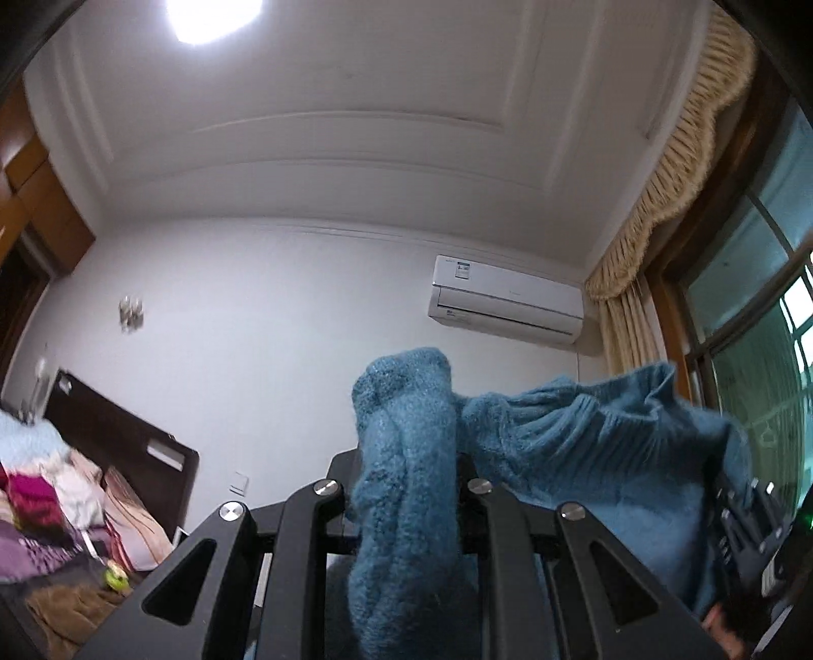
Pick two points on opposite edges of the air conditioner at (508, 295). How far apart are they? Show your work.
Physical size ≈ 32.1 cm
Opposite edges: (501, 333), (513, 270)
Apparent size = sqrt((513 - 501)^2 + (333 - 270)^2) = 64 px
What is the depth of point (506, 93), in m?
0.974
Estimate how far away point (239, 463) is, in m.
1.197
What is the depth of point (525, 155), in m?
1.228
